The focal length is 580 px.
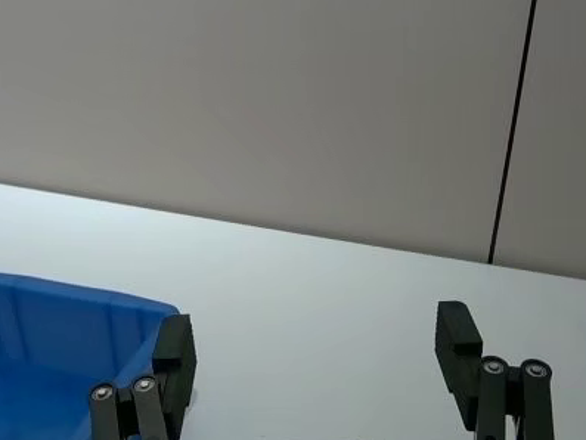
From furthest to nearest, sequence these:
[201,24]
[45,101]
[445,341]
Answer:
[45,101], [201,24], [445,341]

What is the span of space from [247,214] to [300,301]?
16.1 cm

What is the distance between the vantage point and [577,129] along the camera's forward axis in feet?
1.655

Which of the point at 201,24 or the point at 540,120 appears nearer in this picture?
the point at 540,120

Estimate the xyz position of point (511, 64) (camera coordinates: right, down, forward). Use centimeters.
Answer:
(19.1, -13.6, 49.6)

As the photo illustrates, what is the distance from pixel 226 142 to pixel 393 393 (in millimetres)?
314

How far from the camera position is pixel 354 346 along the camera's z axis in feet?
1.526

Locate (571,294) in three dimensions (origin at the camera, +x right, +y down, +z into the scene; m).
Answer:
(0.255, 0.068, 0.533)

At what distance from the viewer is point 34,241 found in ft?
1.953

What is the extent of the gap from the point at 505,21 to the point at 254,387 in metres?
0.361

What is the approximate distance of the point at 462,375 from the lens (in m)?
0.149

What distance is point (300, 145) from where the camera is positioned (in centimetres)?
58.9

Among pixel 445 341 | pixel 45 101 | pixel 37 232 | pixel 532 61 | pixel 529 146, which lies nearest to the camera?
pixel 445 341

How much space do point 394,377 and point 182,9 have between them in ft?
1.288

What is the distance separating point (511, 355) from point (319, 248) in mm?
211

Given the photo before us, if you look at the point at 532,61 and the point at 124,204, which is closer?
the point at 532,61

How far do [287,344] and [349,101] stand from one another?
23.7 cm

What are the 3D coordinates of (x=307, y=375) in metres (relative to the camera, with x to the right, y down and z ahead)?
(0.011, 0.114, 0.436)

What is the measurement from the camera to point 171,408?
0.144 m

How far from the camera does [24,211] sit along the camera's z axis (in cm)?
64.9

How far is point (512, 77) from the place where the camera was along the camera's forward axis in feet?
1.642

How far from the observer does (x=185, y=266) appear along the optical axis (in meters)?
0.562

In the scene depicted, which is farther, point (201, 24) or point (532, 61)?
point (201, 24)
